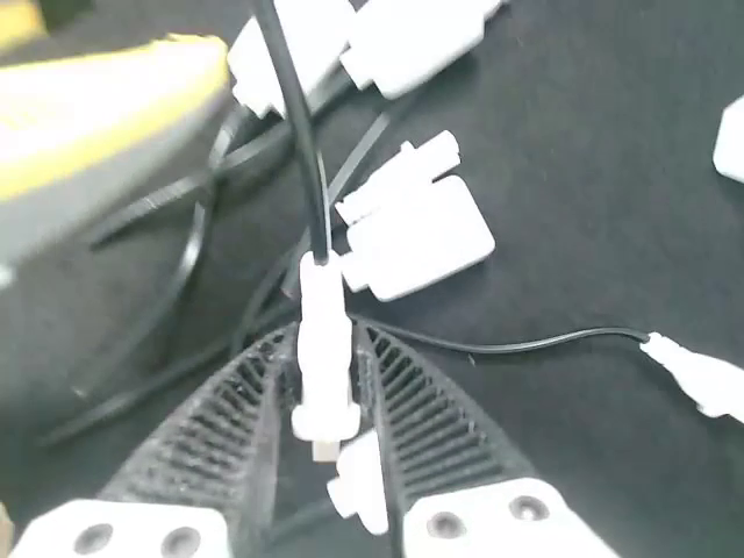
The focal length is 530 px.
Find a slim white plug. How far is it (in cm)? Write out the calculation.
Location: (322, 297)
Endpoints: (298, 348), (351, 348)
Size in pixels = 351 - 298 = 53 px
Actual size ≈ 1.3 cm
Distance from the camera = focal length × actual size / size in pixels = 530 × 1.3 / 53 = 13.0 cm
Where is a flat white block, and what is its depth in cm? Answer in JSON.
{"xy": [414, 237], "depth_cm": 19.5}
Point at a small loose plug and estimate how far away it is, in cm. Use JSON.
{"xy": [698, 378], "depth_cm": 19.9}
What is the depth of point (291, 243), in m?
0.21
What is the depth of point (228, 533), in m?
0.07
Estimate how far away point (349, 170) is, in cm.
21.6
